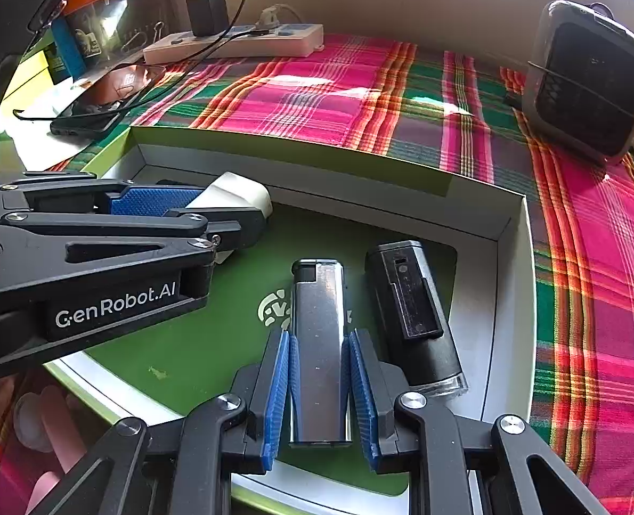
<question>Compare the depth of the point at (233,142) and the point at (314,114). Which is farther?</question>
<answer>the point at (314,114)</answer>
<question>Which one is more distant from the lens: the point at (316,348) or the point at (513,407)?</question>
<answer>the point at (316,348)</answer>
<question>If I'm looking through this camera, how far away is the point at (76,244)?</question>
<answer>5.9 centimeters</answer>
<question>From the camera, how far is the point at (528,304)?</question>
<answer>10.4 centimeters</answer>
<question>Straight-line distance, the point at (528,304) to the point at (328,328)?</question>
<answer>7.8 centimeters</answer>
